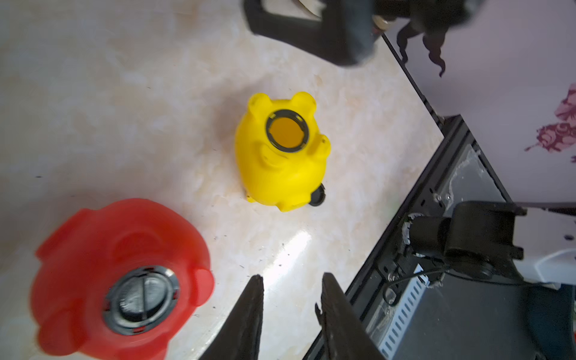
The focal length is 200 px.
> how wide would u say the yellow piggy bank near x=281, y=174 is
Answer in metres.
Something like 0.098 metres.
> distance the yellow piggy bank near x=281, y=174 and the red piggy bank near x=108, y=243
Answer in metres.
~0.134 metres
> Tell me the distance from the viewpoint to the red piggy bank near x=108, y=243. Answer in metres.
The camera is 0.134 metres from the red piggy bank near x=108, y=243.
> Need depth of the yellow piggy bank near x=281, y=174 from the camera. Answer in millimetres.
I'd estimate 194 millimetres.
